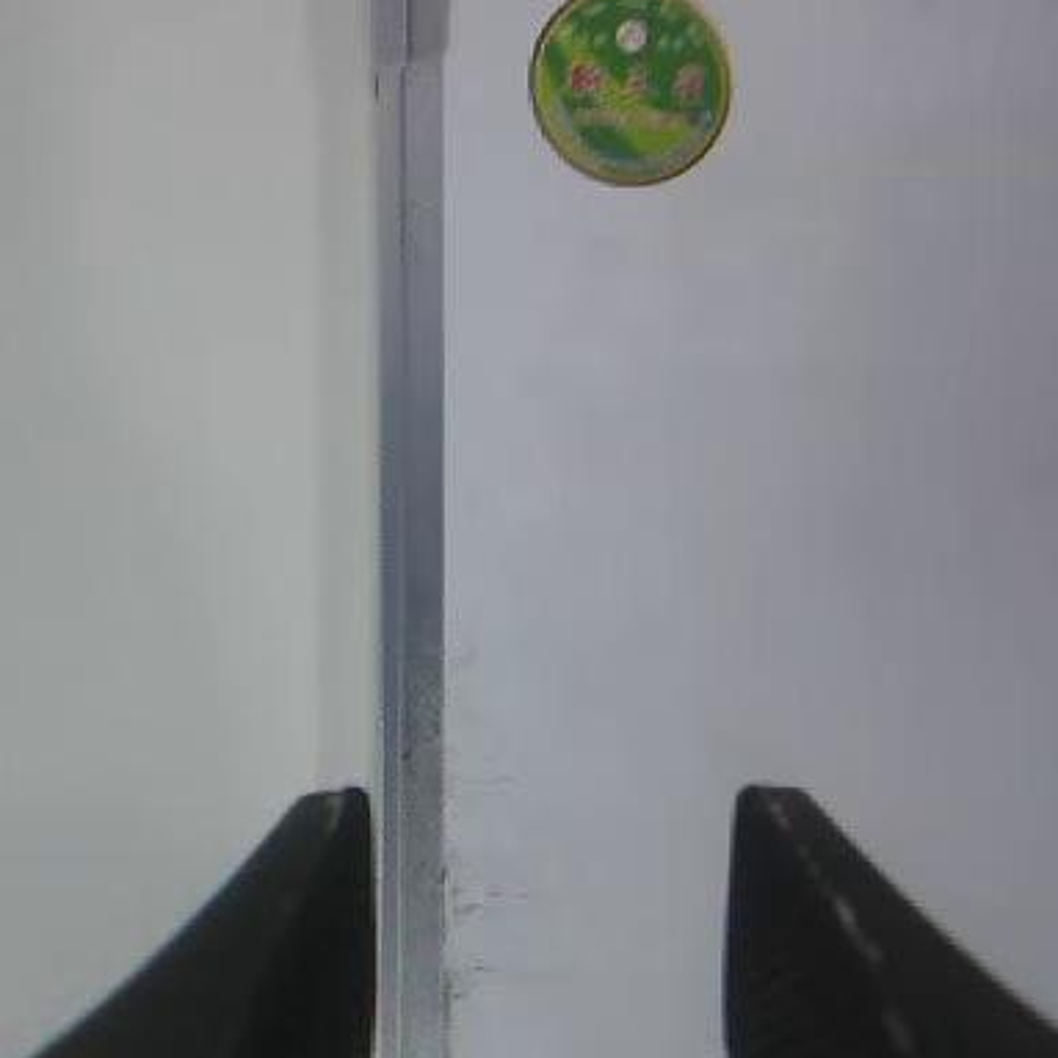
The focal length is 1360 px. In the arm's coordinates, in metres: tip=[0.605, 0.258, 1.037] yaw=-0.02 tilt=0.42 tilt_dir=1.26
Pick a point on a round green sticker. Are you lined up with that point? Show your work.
Round green sticker: pixel (628, 78)
Going straight down, the gripper lands at: (423, 694)
Error right in the picture: about 0.053 m
Error up in the picture: about 0.165 m
Picture right, in the arm's axes = (cos(yaw), sin(yaw)) = (cos(-0.02), sin(-0.02)) = (1.000, -0.020)
Picture up, in the arm's axes = (-sin(yaw), cos(yaw)) = (0.020, 1.000)
Move = error right * picture right + error up * picture up = 0.053 * (1.000, -0.020) + 0.165 * (0.020, 1.000) = (0.056, 0.164) m
New position = tip + move = (0.605, 0.258) + (0.056, 0.164) = (0.661, 0.422) m
Distance to move = sqrt(0.056^2 + 0.164^2) = 0.173 m
Lined up (within 0.02 m)? 0.173 >= 0.02, so no
